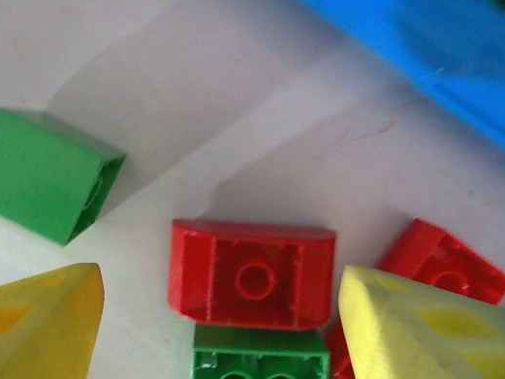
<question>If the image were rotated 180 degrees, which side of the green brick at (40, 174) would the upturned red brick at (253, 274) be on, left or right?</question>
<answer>left</answer>
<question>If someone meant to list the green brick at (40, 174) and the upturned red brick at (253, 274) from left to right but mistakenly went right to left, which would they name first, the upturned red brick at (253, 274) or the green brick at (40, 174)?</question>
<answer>the upturned red brick</answer>
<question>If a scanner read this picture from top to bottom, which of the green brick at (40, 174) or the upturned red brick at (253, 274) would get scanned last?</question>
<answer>the upturned red brick</answer>
